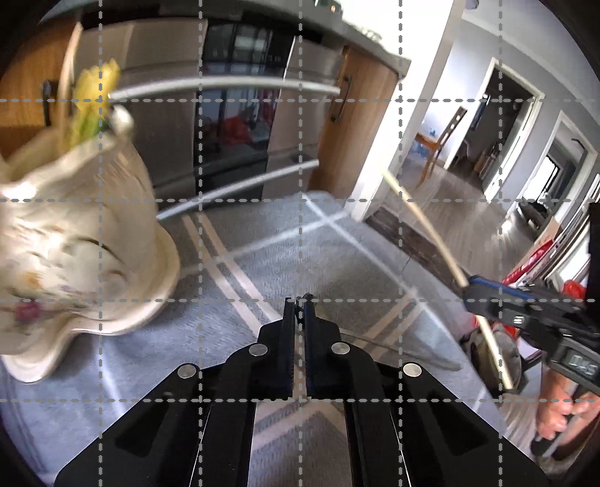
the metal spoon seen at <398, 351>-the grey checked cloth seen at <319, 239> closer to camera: the metal spoon
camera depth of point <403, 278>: 21.2 cm
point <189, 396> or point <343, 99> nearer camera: point <189, 396>
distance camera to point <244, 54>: 28.1 cm
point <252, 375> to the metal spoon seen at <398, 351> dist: 13.5 cm
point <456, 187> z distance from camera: 231.9 cm
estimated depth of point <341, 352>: 7.5 cm
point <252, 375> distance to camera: 6.6 cm
